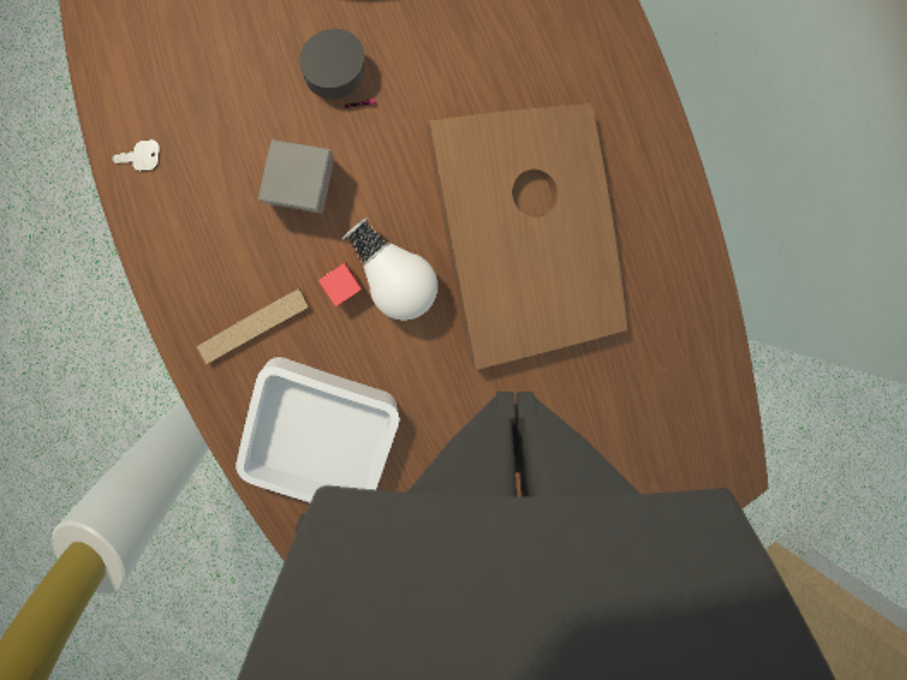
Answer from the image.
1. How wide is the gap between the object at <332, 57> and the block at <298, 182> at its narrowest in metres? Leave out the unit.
0.05
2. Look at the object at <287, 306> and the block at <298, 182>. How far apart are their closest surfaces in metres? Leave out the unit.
0.06
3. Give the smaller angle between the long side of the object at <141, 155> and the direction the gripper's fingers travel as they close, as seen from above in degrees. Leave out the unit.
1
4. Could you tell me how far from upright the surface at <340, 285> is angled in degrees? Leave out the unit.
90
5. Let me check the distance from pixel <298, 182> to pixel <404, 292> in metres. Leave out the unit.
0.11
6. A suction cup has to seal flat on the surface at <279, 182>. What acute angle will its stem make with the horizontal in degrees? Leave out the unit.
90
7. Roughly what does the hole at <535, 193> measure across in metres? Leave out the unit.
0.04
